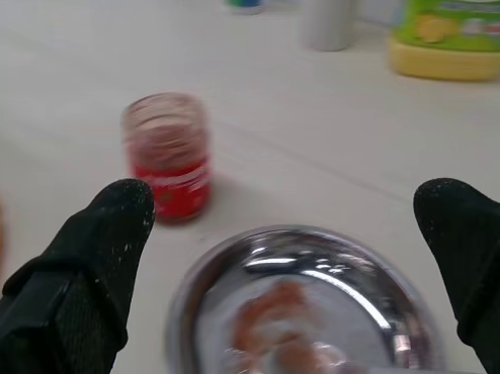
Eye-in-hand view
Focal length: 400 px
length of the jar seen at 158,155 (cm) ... 9.3
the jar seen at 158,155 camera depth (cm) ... 26.1
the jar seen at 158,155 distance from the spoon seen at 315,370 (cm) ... 15.8
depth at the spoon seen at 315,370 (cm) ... 21.4
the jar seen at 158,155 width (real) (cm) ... 5.4
